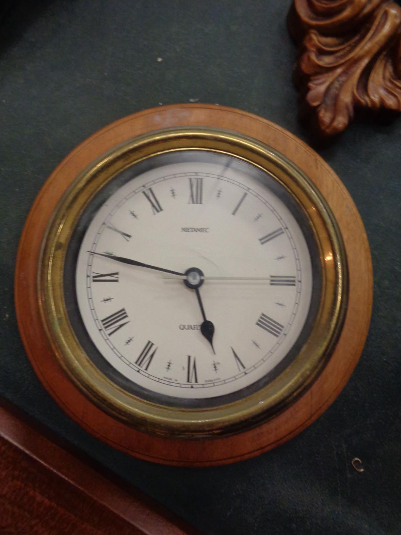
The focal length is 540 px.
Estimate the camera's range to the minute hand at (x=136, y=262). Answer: 28.1 centimeters.
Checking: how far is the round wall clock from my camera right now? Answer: 28.1 centimeters.
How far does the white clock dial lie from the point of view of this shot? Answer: 28.3 centimeters.
